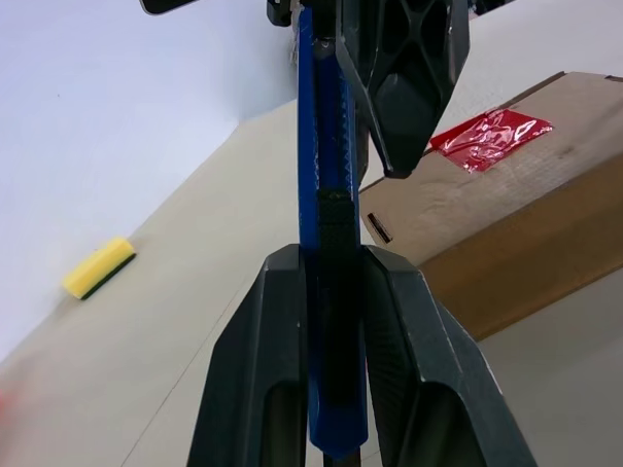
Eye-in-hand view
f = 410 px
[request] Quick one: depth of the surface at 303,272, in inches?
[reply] 3.1 in
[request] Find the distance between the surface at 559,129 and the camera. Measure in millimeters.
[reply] 201 mm
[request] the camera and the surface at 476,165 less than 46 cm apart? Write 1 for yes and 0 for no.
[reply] 1
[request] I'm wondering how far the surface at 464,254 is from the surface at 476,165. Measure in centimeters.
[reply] 6.3 cm
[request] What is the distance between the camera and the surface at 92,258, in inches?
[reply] 23.1 in
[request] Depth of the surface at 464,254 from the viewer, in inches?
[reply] 6.8 in
